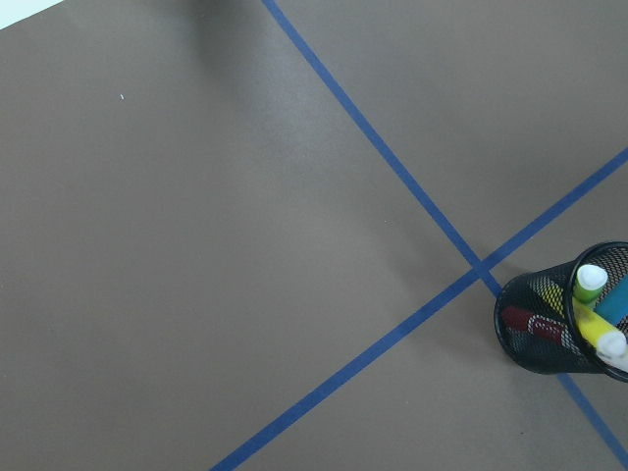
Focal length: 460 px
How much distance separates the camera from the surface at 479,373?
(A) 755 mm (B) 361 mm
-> B
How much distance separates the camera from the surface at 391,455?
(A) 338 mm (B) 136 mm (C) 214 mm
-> A
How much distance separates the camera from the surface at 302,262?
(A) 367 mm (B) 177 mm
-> A
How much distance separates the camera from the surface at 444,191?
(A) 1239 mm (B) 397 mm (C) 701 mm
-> B
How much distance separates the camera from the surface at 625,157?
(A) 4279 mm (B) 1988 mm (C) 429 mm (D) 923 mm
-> C
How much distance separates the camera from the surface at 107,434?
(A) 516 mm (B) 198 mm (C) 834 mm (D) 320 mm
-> D
